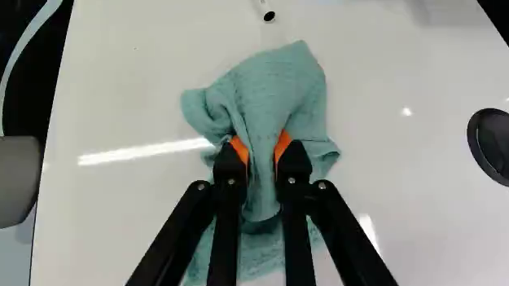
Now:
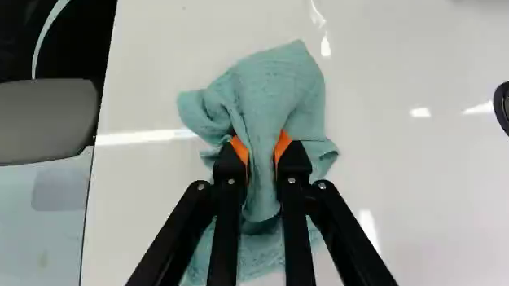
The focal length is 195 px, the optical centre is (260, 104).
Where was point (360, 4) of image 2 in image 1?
[322, 34]
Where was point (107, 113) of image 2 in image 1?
[46, 176]
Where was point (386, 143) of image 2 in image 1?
[351, 193]
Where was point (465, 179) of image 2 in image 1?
[439, 229]
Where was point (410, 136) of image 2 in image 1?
[377, 183]
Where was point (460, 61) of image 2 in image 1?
[430, 91]
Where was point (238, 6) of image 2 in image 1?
[192, 44]
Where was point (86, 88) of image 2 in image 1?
[26, 147]
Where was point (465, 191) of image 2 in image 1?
[439, 243]
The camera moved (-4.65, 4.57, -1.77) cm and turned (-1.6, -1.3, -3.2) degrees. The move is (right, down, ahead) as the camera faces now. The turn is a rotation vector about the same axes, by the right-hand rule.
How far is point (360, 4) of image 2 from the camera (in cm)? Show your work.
Match in image 1: (322, 34)
Lens distortion: small
Corrected for the turn = (322, 34) rotated by (1.6, 1.3, 3.2) degrees = (332, 31)
Shift in x = 332 - 360 = -28 px
Pixels from centre = 332 - 260 = 72 px
Depth = (focal length · move right - pixels from centre · move ahead) / shift = (195 · (-4.65) - 72 · (-1.77)) / (-28) = (-906.75 - (-127.44)) / (-28) = -779.31 / (-28) = 27.8 cm
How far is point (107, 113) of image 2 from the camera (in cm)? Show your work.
Match in image 1: (46, 176)
Lens distortion: too large to triangulate
Depth by eye ≈ 21.7 cm
